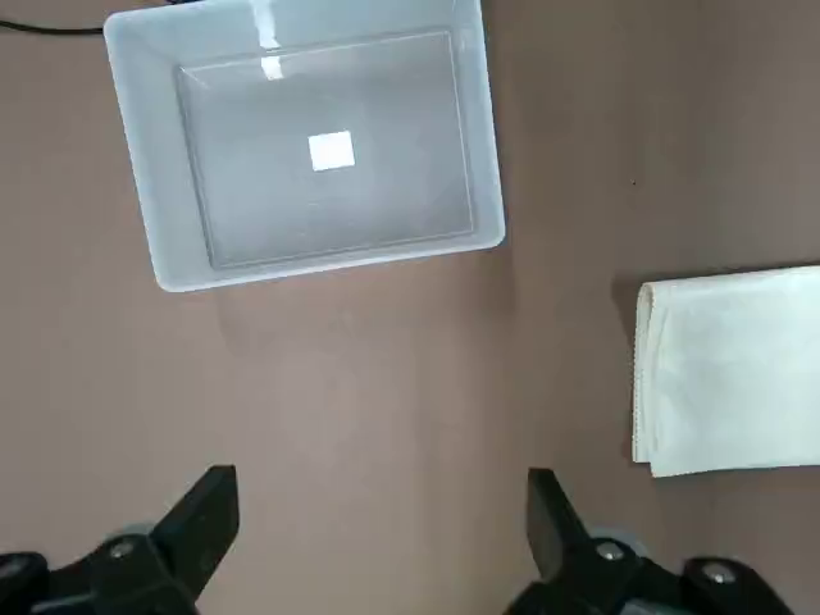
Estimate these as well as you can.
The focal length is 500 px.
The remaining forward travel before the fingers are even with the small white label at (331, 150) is 16 inches.
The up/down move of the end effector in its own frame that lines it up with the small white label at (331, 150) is 7 inches up.
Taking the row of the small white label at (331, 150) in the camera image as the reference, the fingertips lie below it.
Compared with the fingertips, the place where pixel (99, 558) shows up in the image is lower.
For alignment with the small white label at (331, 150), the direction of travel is left.
